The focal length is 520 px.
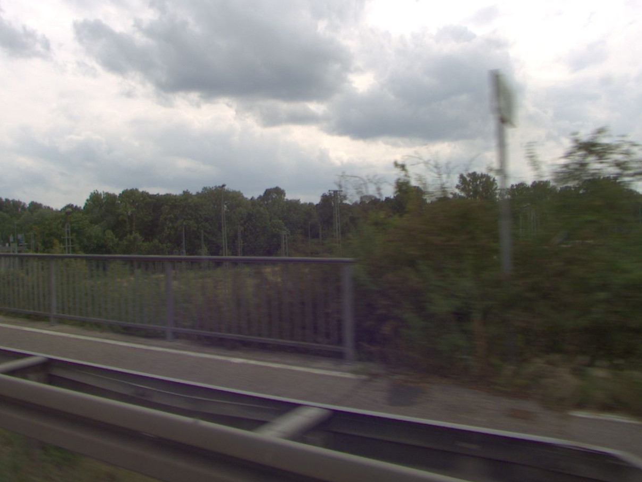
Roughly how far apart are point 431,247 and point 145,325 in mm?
3673

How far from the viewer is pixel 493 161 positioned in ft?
37.3

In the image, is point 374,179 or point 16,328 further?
point 374,179

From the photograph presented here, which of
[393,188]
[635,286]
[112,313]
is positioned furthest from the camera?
[393,188]

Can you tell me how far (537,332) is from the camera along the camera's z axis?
4.36 metres

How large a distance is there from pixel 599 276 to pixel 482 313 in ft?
3.11

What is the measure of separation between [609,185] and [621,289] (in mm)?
1324

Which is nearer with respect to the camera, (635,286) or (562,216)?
(635,286)

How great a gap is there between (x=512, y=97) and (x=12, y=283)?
24.2 feet

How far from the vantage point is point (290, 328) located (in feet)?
19.7

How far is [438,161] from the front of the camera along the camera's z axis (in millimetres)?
10617

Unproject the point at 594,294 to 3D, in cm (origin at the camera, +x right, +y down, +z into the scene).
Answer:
(235, 44, 479)

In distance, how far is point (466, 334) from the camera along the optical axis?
5.50 metres

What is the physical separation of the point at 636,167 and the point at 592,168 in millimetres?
361

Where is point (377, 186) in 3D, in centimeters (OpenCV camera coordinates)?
(106, -101, 1022)

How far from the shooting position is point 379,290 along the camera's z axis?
5.73 metres

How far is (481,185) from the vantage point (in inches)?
433

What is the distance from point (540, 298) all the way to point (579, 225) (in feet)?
3.42

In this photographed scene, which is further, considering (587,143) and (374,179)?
(374,179)

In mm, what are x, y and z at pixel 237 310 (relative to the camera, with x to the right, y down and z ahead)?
(-956, 761, 5922)

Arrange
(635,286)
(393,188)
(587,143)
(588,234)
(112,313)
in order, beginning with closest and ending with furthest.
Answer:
(635,286) < (588,234) < (587,143) < (112,313) < (393,188)

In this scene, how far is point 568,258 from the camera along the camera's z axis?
15.9 ft

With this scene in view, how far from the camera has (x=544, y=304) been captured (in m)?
4.83
